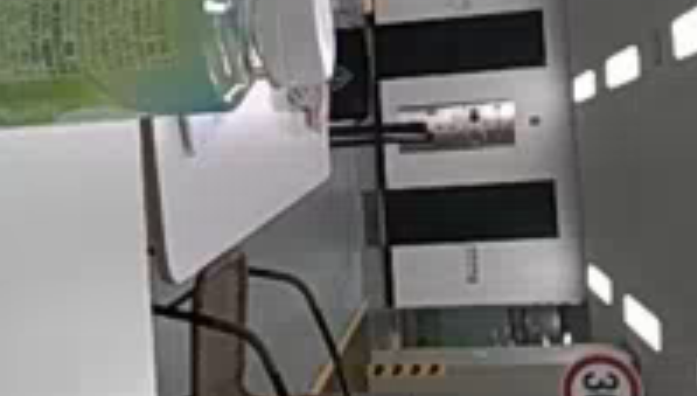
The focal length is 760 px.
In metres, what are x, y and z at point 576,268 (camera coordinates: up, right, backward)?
(-0.686, 2.271, -7.738)

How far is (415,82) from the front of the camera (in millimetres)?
7519

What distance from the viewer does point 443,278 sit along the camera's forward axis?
7.681 meters

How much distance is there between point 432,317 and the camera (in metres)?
7.710

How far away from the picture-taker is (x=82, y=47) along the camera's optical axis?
228 mm

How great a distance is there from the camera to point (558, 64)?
7546mm

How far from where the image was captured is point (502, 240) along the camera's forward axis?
772.1 centimetres

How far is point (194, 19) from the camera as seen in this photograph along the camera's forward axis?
0.737ft

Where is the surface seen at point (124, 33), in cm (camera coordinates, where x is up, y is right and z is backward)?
(5.0, -6.8, -22.6)

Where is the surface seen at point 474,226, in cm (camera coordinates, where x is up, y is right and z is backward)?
(-26.6, 125.6, -770.4)

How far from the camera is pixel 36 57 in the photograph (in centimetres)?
23.1

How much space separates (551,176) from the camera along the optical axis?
768.1cm
